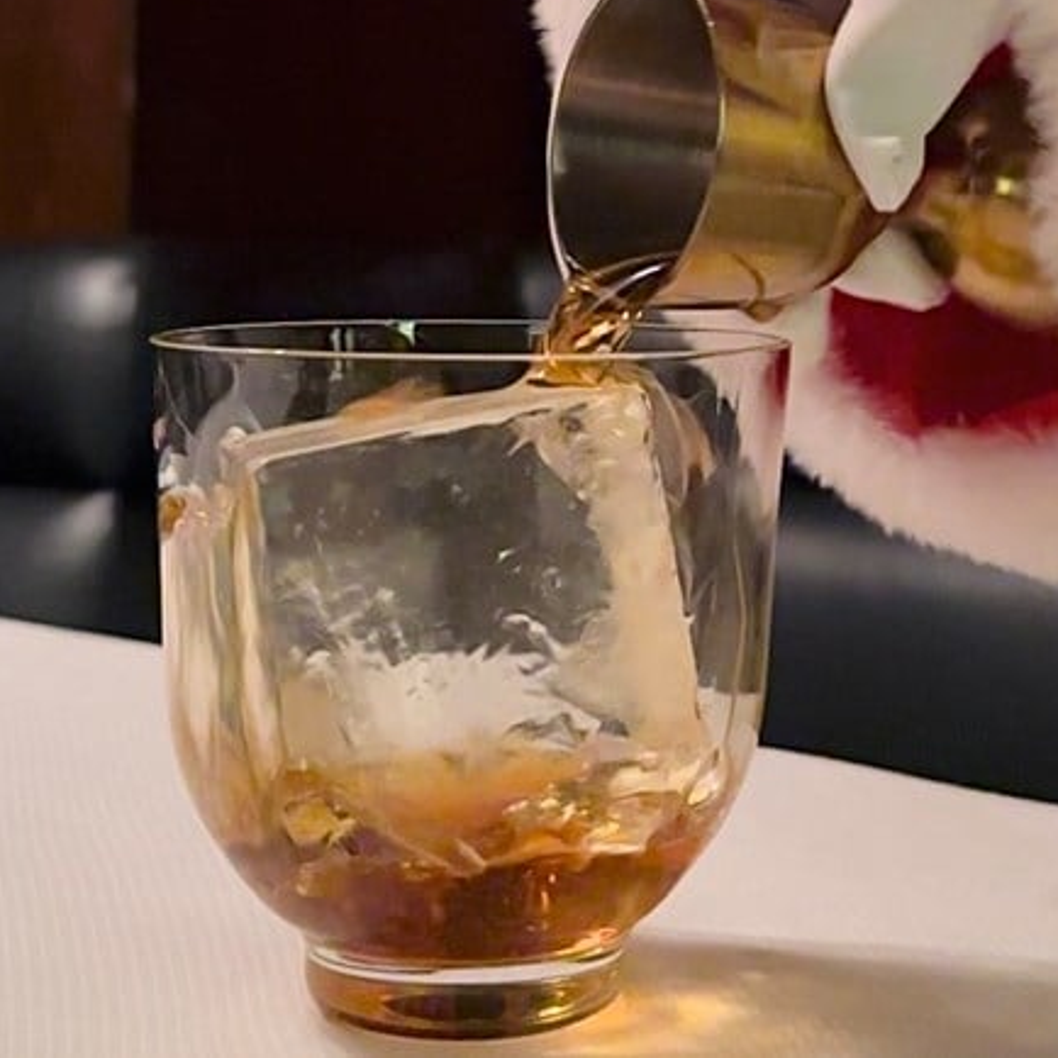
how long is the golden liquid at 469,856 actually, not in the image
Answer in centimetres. ~6.4 centimetres.
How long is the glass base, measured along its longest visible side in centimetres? ~4.1 centimetres.
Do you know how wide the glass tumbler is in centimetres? ~8.1 centimetres.
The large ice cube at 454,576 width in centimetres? ~5.8 centimetres.
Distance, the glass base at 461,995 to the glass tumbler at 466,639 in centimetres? ~5.1 centimetres.
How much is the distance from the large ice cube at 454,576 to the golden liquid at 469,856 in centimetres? ~3.8 centimetres.
